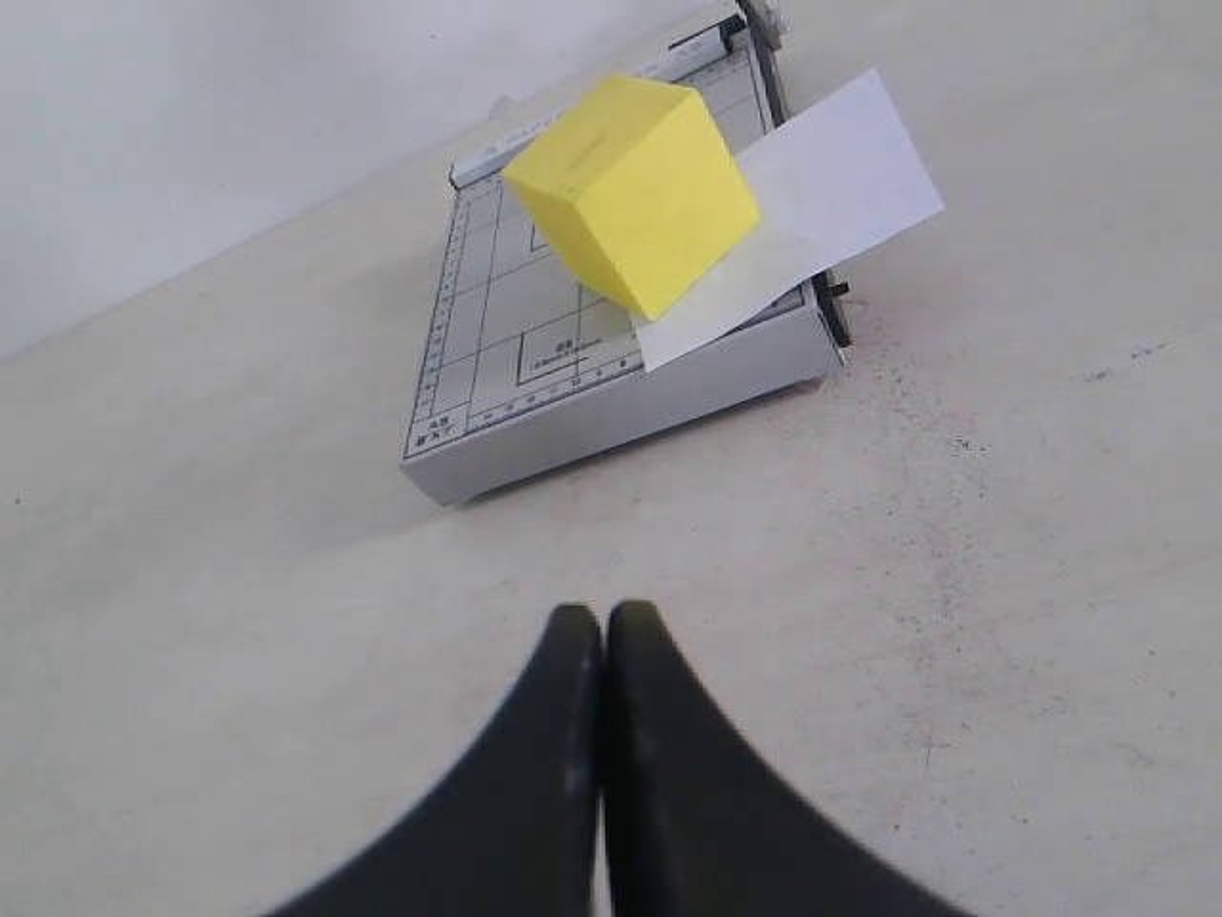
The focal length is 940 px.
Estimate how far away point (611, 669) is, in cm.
9.8
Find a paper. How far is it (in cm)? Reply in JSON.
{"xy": [837, 176], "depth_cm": 35.3}
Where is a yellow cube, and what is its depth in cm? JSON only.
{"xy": [634, 190], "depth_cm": 33.2}
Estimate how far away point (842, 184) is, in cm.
34.8
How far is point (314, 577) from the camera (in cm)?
42.7
